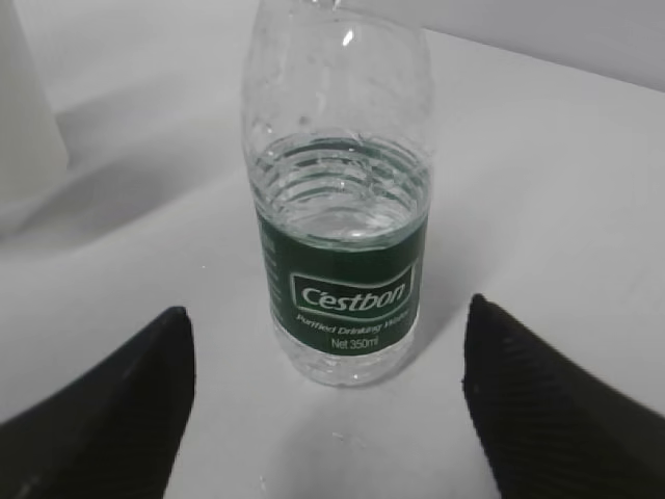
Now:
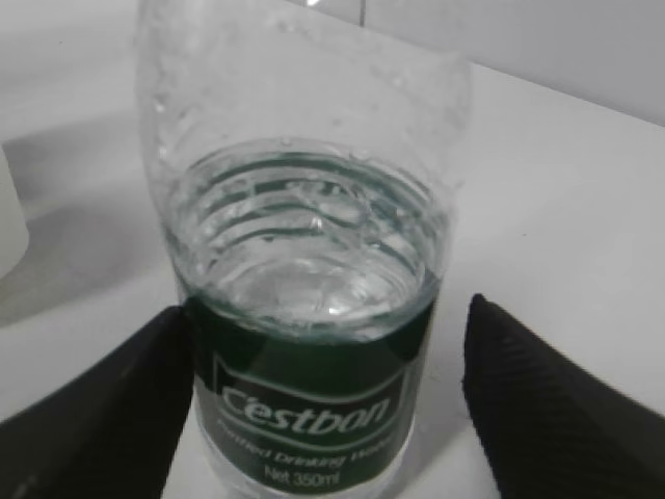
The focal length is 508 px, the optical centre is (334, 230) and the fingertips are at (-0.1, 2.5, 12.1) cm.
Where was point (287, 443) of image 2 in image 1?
[345, 320]
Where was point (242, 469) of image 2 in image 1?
[315, 345]
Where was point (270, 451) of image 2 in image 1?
[335, 327]
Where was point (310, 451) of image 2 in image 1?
[359, 323]
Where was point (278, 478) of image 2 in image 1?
[341, 346]
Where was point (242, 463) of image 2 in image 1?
[315, 340]
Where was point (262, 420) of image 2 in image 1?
[330, 306]
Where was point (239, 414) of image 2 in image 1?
[315, 305]
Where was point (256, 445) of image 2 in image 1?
[326, 325]
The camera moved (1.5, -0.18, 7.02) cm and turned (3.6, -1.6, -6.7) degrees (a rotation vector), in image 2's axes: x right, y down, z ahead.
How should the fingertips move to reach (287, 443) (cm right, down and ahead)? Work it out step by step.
Match in image 1: (345, 320)
Lens distortion: small
With the camera's turn undone = (345, 320) rotated by (-3.6, 1.6, 6.7) degrees = (347, 355)
Disparity in y = 355 - 443 = -88 px
Pixels from centre = 355 - 230 = 125 px
Depth = (focal length · move down - pixels from centre · move ahead) / disparity = (508 · (-0.18) - 125 · 7.02) / (-88) = (-91.44 - 877.5) / (-88) = -968.94 / (-88) = 11.0 cm
Right of the camera = (x - centre x) · depth / focal length = (287 - 334) · 11.0 / 508 = -1.0 cm
Down from the camera = (y - centre y) · depth / focal length = (443 - 230) · 11.0 / 508 = 4.6 cm
Offset = (right, down, depth) - fingertips = (-1.0, 4.6, 11.0) - (-0.1, 2.5, 12.1) = (-0.9, 2.1, -1.1) cm
Is that point where the fingertips would close? maybe
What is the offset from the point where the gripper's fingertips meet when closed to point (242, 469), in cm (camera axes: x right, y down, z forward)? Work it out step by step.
Match in image 1: (315, 345)
Lens distortion: small
With the camera's turn undone = (315, 345) rotated by (-3.6, 1.6, 6.7) degrees = (314, 377)
Disparity in y = 377 - 469 = -92 px
Pixels from centre = 377 - 230 = 147 px
Depth = (focal length · move down - pixels from centre · move ahead) / disparity = (508 · (-0.18) - 147 · 7.02) / (-92) = (-91.44 - 1031.94) / (-92) = -1123.38 / (-92) = 12.2 cm
Right of the camera = (x - centre x) · depth / focal length = (242 - 334) · 12.2 / 508 = -2.2 cm
Down from the camera = (y - centre y) · depth / focal length = (469 - 230) · 12.2 / 508 = 5.7 cm
Offset = (right, down, depth) - fingertips = (-2.2, 5.7, 12.2) - (-0.1, 2.5, 12.1) = (-2.1, 3.2, 0.1) cm
Is that point where the fingertips would close? no
